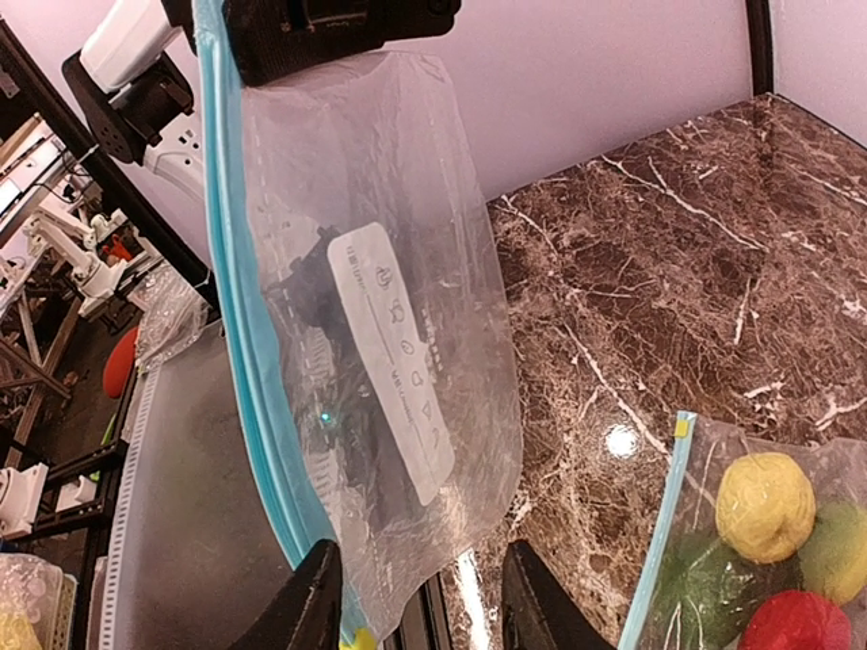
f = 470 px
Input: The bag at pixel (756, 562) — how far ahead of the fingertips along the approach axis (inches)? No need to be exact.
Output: Around 3 inches
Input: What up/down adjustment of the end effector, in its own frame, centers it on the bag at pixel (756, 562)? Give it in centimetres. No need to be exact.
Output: 14 centimetres down
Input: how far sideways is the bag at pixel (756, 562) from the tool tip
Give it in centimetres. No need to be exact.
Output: 21 centimetres right
